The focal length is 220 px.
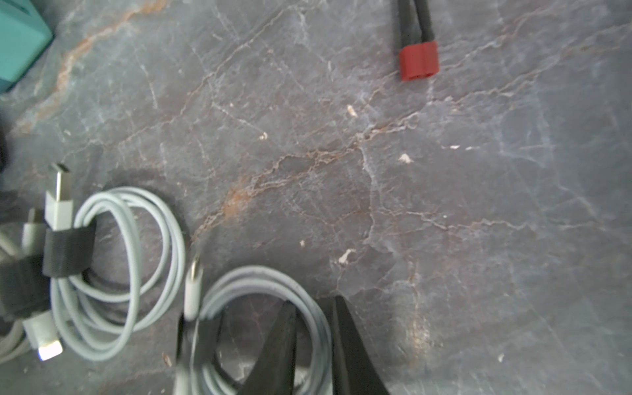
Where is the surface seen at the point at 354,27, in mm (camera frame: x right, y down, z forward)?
(19, -67, 97)

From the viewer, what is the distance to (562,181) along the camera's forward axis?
0.087 metres

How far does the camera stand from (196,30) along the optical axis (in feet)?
0.348

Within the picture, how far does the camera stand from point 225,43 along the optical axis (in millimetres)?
104

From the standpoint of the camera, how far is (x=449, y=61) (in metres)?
0.092

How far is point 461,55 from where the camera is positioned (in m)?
0.091

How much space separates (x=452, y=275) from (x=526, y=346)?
3.8 centimetres

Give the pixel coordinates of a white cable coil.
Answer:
(260,283)

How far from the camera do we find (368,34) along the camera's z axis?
0.096 m

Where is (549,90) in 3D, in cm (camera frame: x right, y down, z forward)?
(9.5, -3.7, 8.8)

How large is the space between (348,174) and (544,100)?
82 mm

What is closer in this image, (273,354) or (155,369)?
(273,354)

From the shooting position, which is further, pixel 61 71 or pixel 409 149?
pixel 61 71

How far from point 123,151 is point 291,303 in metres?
0.108

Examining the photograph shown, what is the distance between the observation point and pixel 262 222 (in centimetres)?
10.3

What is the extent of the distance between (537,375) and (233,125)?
0.162m

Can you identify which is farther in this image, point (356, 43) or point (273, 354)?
point (356, 43)

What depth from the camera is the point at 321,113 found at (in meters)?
0.099
